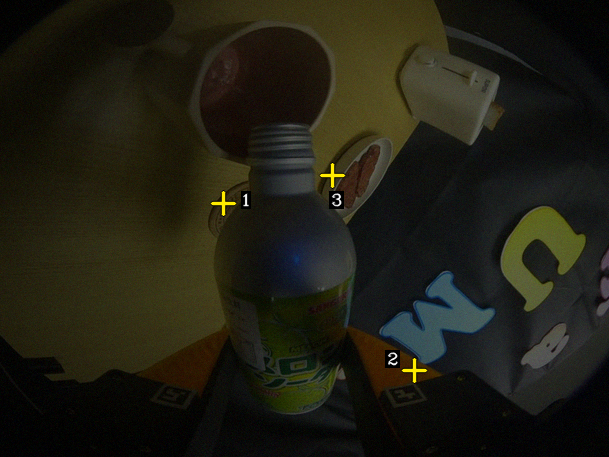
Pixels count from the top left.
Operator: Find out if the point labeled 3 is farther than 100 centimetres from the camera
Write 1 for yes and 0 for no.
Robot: 0
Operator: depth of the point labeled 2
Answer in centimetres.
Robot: ~8.7 centimetres.
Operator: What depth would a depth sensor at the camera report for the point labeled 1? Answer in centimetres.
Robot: ~29.3 centimetres.
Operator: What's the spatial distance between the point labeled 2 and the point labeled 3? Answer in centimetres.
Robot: ~37.1 centimetres.
